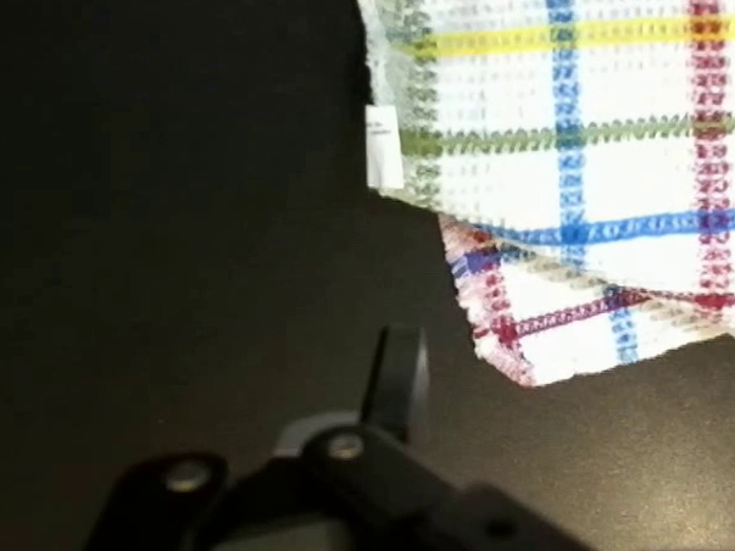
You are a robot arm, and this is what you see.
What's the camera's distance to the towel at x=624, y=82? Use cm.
Around 25.6 centimeters.
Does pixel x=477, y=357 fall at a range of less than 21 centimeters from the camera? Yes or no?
no
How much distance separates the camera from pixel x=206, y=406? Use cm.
Around 32.1 centimeters.
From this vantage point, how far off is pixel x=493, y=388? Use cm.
Pixel x=493, y=388 sits about 31.8 centimeters away.
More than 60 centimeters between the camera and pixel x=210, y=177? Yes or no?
no
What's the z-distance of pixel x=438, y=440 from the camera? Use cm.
About 32.7 centimeters from the camera.
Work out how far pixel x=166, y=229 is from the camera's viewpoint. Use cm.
Its depth is about 29.4 centimeters.
